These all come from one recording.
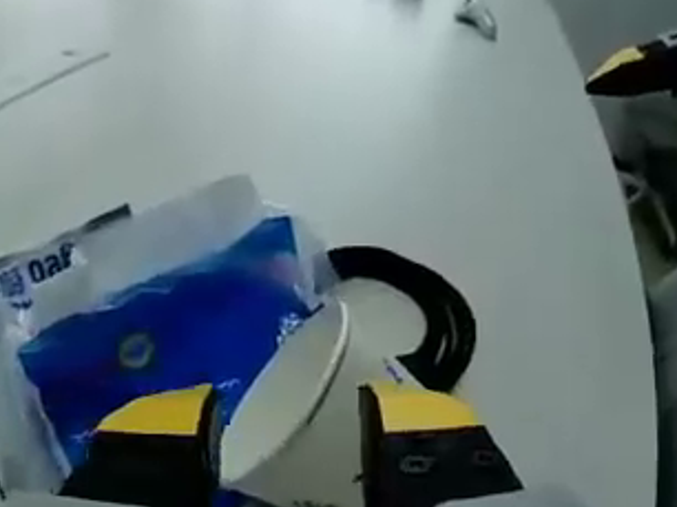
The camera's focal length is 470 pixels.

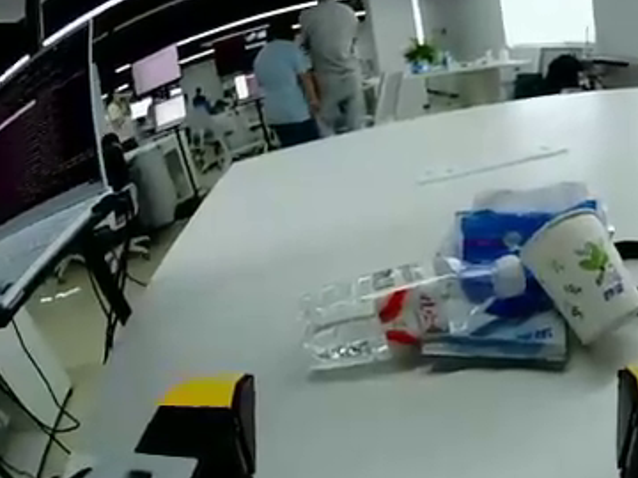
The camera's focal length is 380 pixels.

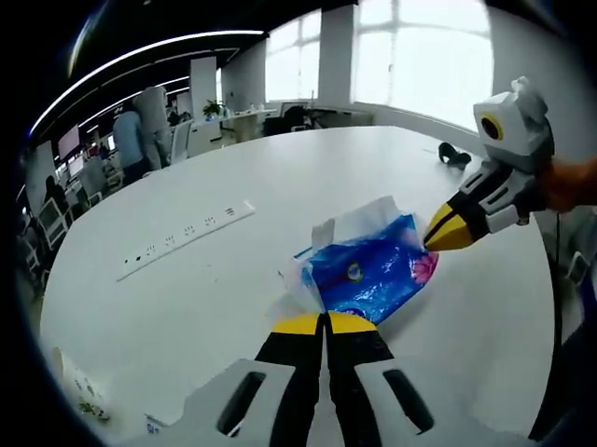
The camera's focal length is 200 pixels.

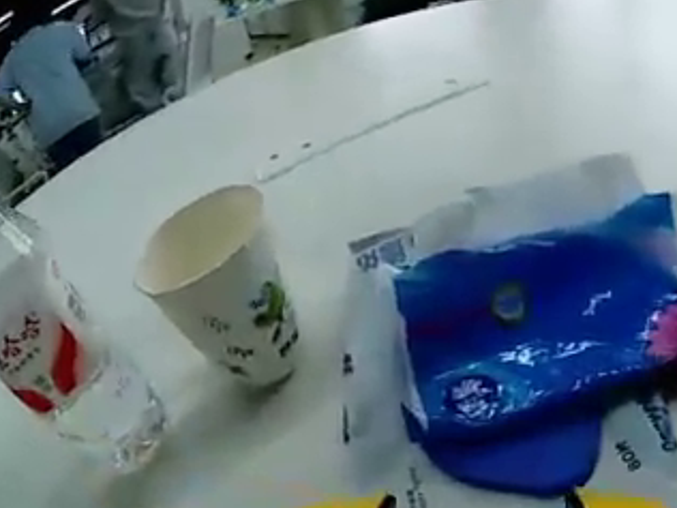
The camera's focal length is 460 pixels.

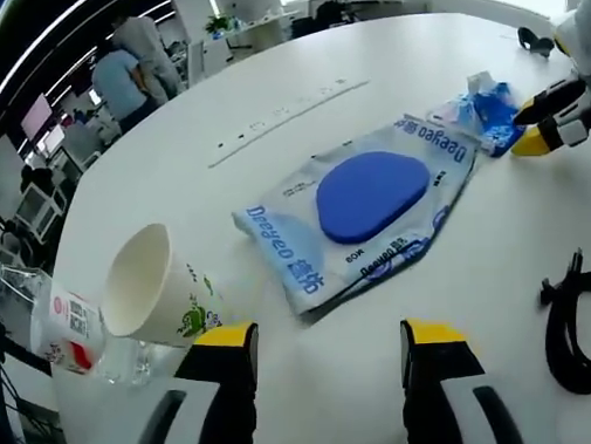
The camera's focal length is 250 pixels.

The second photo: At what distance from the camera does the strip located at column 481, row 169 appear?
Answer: 58 cm.
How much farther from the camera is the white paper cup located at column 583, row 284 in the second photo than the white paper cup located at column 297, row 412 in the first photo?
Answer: 6 cm.
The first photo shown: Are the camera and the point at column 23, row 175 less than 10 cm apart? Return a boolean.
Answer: False
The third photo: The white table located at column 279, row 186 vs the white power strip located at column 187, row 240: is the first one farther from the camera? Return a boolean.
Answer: True
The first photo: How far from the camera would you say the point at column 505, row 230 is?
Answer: 34 cm.
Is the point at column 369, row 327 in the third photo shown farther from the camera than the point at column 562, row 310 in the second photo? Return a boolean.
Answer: False
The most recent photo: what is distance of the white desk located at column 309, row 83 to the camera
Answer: 40 cm.
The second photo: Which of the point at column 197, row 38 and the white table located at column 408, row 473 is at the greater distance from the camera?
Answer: The point at column 197, row 38.
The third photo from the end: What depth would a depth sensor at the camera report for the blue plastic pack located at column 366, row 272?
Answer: 16 cm.
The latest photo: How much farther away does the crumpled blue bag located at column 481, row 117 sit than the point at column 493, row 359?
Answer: 10 cm.
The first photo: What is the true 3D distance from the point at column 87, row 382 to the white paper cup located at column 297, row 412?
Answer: 9 cm.
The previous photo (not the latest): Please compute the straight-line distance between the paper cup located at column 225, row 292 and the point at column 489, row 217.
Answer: 11 cm.
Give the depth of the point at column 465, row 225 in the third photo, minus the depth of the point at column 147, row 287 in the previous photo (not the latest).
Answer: -5 cm.
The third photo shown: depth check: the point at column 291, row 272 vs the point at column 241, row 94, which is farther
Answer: The point at column 241, row 94.
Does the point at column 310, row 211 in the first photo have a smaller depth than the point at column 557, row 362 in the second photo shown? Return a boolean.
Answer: False
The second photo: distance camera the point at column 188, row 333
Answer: 39 cm.
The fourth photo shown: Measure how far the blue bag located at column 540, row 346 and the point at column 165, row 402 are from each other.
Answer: 20 cm.
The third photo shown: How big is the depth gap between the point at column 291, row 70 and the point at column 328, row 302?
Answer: 251 cm.
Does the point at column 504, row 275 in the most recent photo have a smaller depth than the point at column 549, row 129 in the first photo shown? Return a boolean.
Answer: True
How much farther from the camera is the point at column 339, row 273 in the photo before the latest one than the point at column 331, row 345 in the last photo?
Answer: 13 cm.
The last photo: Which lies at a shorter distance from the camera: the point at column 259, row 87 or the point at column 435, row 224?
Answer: The point at column 435, row 224.
